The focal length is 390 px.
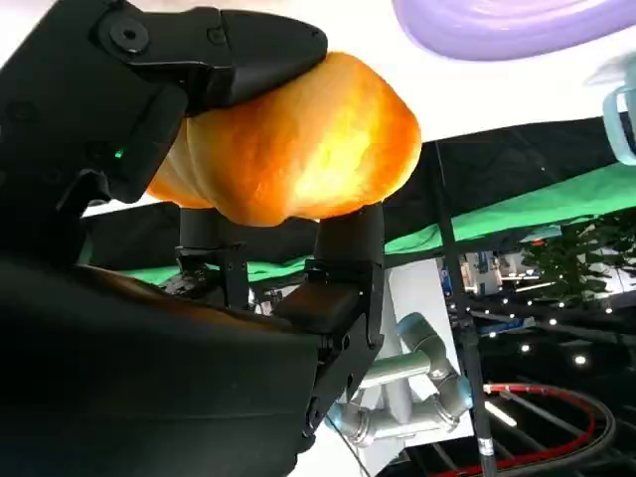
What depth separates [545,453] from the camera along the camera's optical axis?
12.525ft

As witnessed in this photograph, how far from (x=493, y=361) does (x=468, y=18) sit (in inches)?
204.91

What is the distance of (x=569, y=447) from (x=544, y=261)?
1.917m

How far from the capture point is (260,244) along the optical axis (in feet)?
2.231

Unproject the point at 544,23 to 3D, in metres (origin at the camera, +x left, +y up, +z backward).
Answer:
(-0.126, 0.122, -0.215)

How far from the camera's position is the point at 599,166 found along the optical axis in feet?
2.493

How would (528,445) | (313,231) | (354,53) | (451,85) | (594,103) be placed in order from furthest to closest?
(528,445) → (313,231) → (594,103) → (451,85) → (354,53)

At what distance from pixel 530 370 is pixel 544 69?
17.145 feet

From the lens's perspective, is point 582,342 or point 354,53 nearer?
point 354,53

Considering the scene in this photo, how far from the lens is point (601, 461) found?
376.9cm

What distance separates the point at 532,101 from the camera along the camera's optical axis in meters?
0.384

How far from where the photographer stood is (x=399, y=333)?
1418 millimetres

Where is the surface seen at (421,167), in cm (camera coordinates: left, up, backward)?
(-19.9, 14.4, -75.0)

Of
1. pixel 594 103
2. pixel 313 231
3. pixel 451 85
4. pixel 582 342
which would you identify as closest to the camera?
pixel 451 85

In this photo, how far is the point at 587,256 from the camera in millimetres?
4132

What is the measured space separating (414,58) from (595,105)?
1.012 ft

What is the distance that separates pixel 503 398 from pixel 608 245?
81.46 inches

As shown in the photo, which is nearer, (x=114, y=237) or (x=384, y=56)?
(x=384, y=56)

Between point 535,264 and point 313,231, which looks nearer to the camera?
point 313,231

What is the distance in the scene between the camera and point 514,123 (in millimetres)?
440

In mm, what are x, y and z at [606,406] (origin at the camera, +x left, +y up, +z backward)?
(-3181, -1827, -4255)

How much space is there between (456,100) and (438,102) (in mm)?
18

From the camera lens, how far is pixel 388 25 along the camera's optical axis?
0.698 feet
